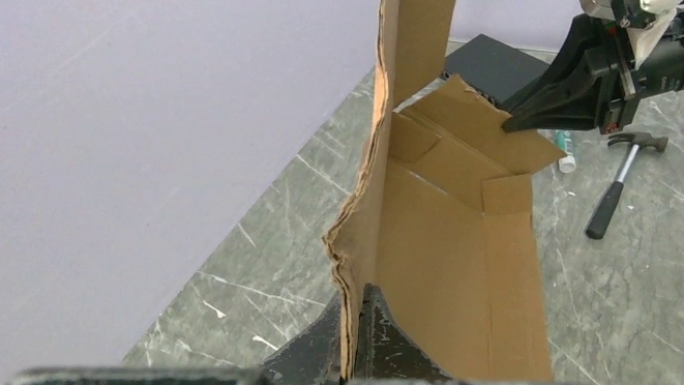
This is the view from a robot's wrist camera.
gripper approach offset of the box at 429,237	21 cm
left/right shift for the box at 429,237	Right by 5 cm
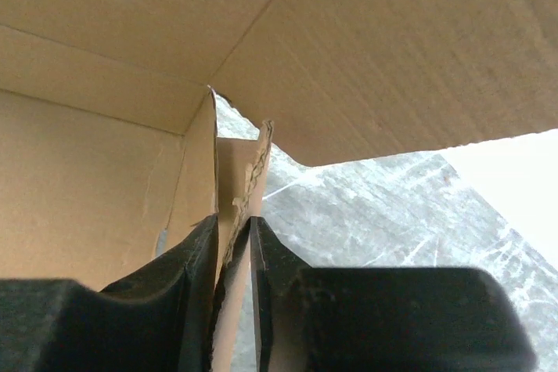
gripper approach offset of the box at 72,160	7 cm
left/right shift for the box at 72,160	Left by 11 cm
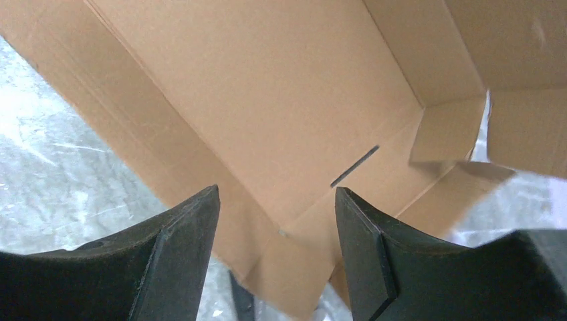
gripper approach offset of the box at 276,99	12 cm
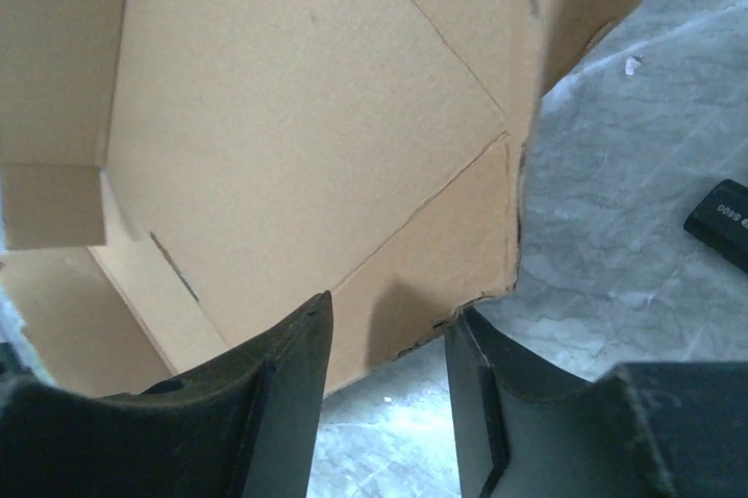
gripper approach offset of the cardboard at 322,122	8 cm
